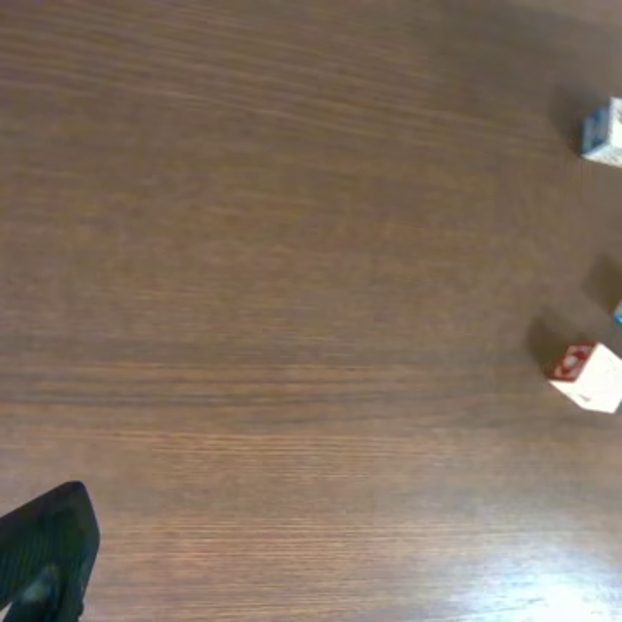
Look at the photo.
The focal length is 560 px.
Would shoving the cube @ (590, 374) rightward bring it closer to the middle of the picture?
Answer:
no
Which way should the gripper drift, left or right, to bump into the cube @ (590, 374)?
Answer:
right
